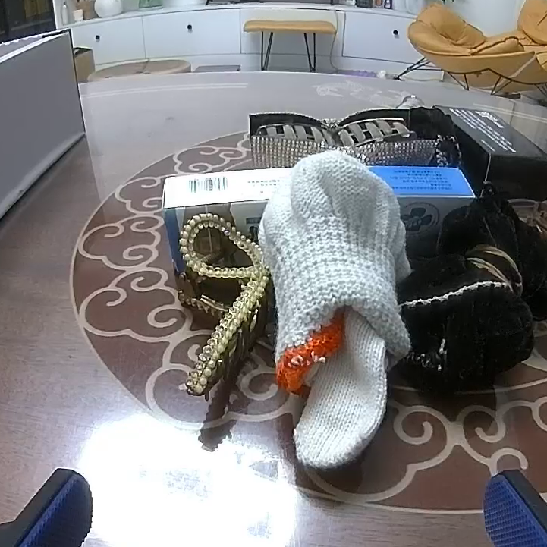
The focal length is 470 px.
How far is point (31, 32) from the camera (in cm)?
231.5
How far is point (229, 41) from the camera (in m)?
2.348
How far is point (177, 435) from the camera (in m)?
0.159
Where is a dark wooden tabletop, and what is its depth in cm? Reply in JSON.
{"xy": [9, 391], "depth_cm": 17.0}
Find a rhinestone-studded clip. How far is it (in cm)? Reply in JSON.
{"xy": [335, 137], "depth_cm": 22.0}
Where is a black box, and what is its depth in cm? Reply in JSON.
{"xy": [502, 141], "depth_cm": 27.8}
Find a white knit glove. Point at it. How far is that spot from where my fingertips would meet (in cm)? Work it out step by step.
Where the fingertips would meet: at (285, 463), depth ~ 13.1 cm
White knit glove: at (335, 285), depth ~ 14.0 cm
Ahead = object depth - fingertip depth = 14.0 - 13.1 = 0.9 cm
Right of the fingertips ~ 1.5 cm
Down from the fingertips ~ -5.2 cm
Total distance = sqrt(ahead**2 + right**2 + down**2) = sqrt(0.9**2 + 1.5**2 + (-5.2)**2) = 5.5 cm
